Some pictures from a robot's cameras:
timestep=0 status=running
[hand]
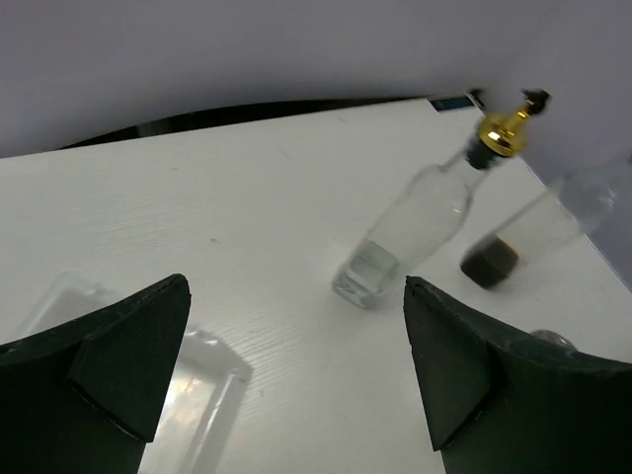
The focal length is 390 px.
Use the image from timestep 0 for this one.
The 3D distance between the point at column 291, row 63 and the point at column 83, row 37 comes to 265 mm.
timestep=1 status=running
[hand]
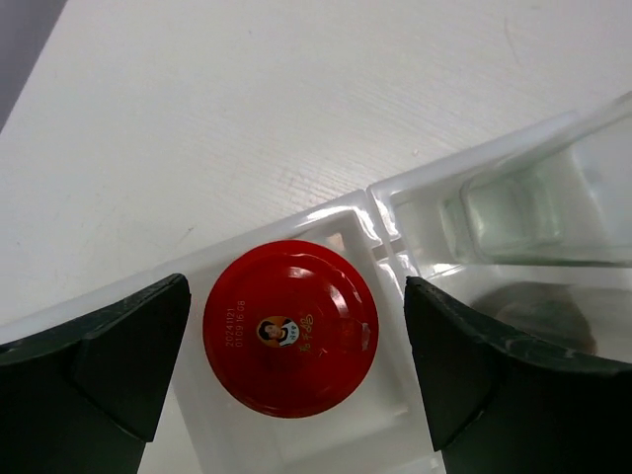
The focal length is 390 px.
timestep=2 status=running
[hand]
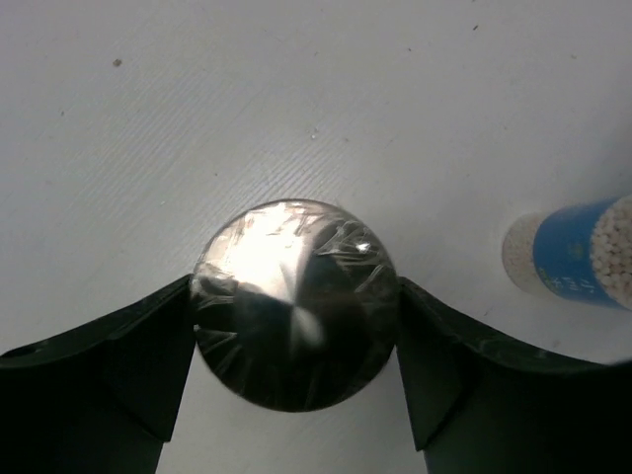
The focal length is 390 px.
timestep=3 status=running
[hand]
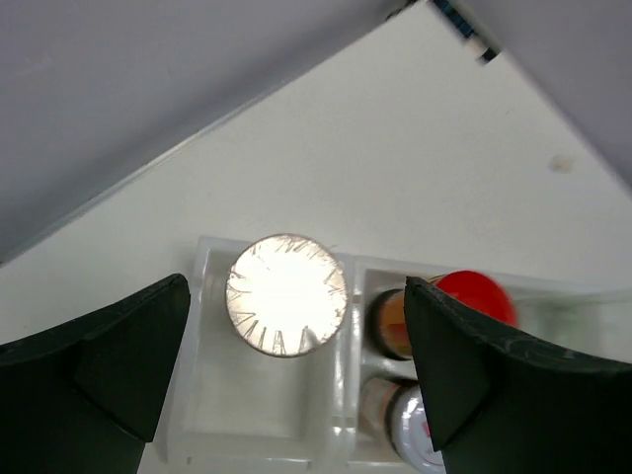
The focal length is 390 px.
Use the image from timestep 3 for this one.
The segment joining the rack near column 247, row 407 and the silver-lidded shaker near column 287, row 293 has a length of 175 mm.
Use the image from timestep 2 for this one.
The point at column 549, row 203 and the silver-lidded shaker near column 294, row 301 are 238 mm apart.
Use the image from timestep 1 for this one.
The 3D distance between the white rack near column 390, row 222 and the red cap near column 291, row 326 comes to 90 mm.
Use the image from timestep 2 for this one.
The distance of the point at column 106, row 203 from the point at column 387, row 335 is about 241 mm.
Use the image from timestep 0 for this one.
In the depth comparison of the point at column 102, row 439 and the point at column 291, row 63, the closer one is the point at column 102, row 439.
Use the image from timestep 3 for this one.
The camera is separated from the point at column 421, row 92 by 441 mm.
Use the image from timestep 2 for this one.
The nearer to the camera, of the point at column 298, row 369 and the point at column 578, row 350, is the point at column 298, row 369.
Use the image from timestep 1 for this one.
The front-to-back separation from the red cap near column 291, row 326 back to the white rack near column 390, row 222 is 64 mm.
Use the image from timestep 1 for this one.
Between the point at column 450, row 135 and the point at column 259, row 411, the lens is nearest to the point at column 259, row 411.
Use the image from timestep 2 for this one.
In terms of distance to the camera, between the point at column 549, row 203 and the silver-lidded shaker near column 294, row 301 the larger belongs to the point at column 549, row 203.
